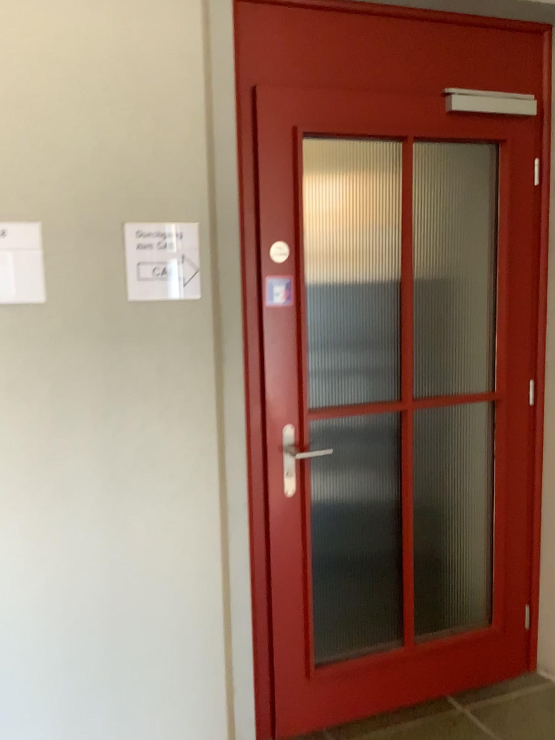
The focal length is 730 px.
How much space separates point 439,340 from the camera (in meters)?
2.98

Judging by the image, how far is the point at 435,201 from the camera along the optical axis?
9.49 feet

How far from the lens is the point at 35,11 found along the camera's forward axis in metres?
1.87

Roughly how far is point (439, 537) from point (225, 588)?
111cm

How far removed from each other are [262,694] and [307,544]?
1.77ft

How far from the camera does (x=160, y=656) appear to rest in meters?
2.20

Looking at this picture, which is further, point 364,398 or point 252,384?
point 364,398

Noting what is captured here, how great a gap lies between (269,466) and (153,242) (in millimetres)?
799

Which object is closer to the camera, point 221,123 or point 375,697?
point 221,123

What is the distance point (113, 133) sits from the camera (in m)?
1.98

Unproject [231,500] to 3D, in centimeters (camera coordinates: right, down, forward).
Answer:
(-14, 40, 225)

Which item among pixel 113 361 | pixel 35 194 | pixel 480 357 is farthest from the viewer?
pixel 480 357

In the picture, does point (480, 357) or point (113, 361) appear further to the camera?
point (480, 357)

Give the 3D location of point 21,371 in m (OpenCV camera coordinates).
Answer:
(-0.69, 0.00, 1.96)

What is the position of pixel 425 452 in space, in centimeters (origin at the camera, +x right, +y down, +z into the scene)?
(60, 34, 296)

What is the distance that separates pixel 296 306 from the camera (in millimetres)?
2293

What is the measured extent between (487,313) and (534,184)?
53cm

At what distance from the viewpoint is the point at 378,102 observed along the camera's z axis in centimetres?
236

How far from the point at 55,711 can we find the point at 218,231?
147 cm

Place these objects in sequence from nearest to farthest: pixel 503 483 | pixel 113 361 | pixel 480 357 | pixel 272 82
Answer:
pixel 113 361, pixel 272 82, pixel 503 483, pixel 480 357

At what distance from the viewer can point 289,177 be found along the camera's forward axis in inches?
88.4

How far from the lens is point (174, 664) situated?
2.22 meters

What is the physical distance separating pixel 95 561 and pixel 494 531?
4.98 ft
